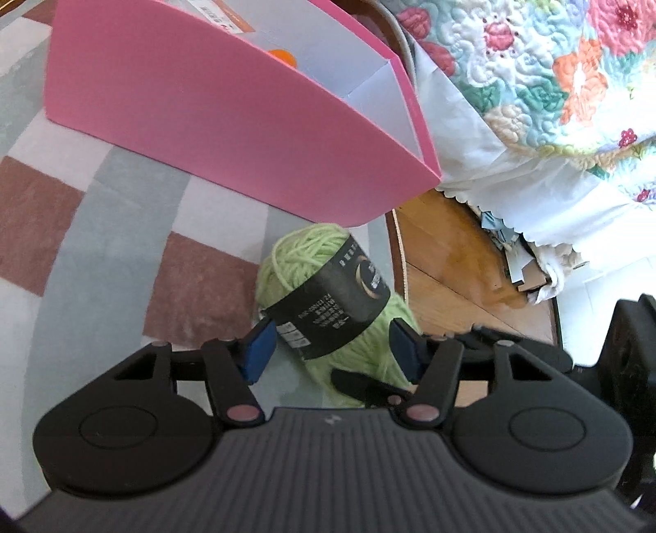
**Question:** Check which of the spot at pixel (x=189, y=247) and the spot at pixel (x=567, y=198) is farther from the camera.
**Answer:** The spot at pixel (x=567, y=198) lies farther out.

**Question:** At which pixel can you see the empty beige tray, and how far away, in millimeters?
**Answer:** I can't tell, because I don't see any empty beige tray.

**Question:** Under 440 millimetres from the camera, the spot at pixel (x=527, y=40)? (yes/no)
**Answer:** Yes.

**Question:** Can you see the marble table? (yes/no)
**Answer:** No.

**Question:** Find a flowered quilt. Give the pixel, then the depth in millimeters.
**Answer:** (x=554, y=82), 254 millimetres

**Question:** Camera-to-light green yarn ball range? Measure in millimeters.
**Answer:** 146 millimetres from the camera.

